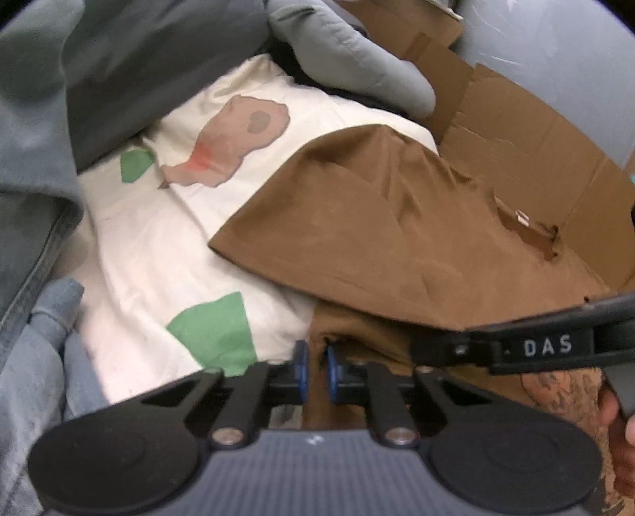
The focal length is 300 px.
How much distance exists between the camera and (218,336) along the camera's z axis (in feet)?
0.44

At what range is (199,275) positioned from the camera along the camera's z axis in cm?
15.6

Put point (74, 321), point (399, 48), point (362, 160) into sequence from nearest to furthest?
point (74, 321) → point (362, 160) → point (399, 48)

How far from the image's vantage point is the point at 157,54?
0.591 ft

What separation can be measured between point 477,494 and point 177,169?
27.1 cm

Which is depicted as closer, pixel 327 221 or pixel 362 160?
pixel 327 221

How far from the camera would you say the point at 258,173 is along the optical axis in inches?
9.26

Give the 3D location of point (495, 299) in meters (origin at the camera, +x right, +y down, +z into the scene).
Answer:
(0.146, 0.016, 0.205)

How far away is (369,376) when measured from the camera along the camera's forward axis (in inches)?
3.56

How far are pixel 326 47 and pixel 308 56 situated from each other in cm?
2.6

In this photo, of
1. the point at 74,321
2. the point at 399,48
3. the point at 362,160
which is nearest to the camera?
the point at 74,321

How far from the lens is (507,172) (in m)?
0.41

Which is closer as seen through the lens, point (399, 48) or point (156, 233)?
point (156, 233)

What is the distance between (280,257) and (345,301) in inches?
1.72

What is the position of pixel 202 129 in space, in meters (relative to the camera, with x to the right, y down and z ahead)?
(-0.107, -0.141, 0.236)

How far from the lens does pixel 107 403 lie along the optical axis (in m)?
0.10

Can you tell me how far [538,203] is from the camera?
0.39m

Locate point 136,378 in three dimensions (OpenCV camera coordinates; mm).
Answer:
(-82, 45, 110)

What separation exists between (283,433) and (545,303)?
0.28 meters

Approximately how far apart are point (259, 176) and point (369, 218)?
109 mm

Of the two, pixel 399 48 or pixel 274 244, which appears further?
pixel 399 48

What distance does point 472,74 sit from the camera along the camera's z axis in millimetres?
359

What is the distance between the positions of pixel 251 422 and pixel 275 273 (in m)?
0.10
